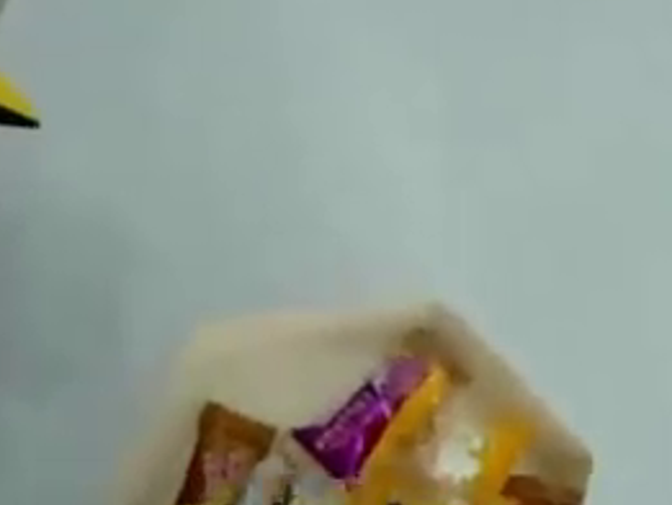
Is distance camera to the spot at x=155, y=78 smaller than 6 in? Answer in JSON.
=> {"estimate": false}
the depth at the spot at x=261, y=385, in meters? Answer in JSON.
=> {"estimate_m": 0.255}
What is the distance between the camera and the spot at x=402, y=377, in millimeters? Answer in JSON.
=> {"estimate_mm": 248}
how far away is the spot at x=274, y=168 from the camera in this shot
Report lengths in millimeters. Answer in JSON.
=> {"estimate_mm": 345}
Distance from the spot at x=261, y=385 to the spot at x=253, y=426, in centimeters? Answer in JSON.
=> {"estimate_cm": 2.2}
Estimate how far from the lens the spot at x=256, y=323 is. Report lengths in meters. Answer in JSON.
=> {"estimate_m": 0.255}
